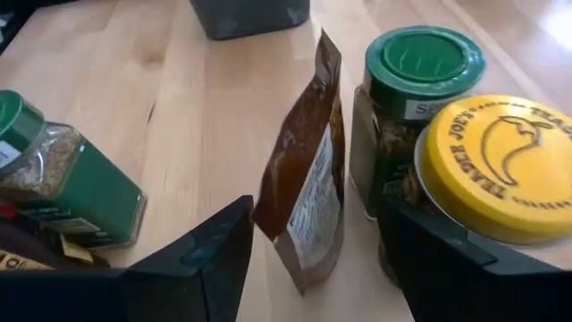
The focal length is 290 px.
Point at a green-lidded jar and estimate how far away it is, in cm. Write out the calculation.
Location: (64, 186)
Edge pixels: (35, 219), (84, 138)
Span in the image = √((84 − 35)² + (219 − 138)²) = 95 px
True span ≈ 4.8 cm
Distance from the camera = focal length × true span / span in the image = 290 × 4.8 / 95 = 14.7 cm
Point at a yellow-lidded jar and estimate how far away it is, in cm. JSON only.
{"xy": [493, 165], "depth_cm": 8.1}
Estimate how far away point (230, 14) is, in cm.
30.1
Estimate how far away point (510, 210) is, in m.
0.075
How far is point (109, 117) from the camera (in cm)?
27.8
